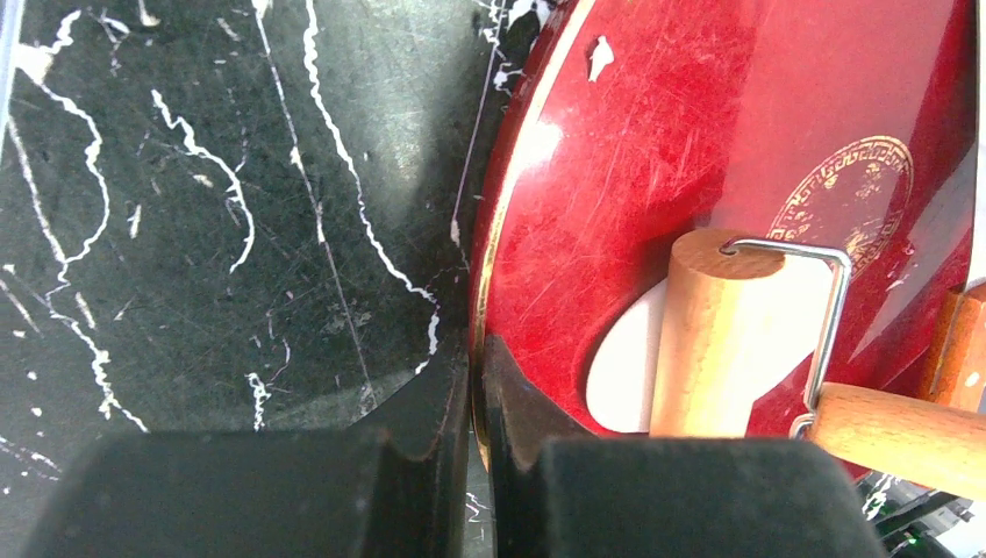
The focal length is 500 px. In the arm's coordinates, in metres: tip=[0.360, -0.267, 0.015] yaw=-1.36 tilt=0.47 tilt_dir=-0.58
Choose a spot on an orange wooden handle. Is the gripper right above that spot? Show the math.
Orange wooden handle: at (912, 438)
Going straight down, the gripper lands at: (474, 341)
Offset right in the picture: about 0.105 m
Offset up in the picture: about -0.014 m
Picture right, in the arm's axes = (cos(yaw), sin(yaw)) = (cos(-1.36), sin(-1.36)) = (0.209, -0.978)
Picture up, in the arm's axes = (-sin(yaw), cos(yaw)) = (0.978, 0.209)
Move = offset right * picture right + offset up * picture up = 0.105 * (0.209, -0.978) + (-0.014) * (0.978, 0.209) = (0.008, -0.106) m
Target = tip + move = (0.360, -0.267) + (0.008, -0.106) = (0.368, -0.373) m
Length of the move = sqrt(0.008^2 + (-0.106)^2) = 0.106 m
Lined up (within 0.02 m)? 0.106 >= 0.02, so no
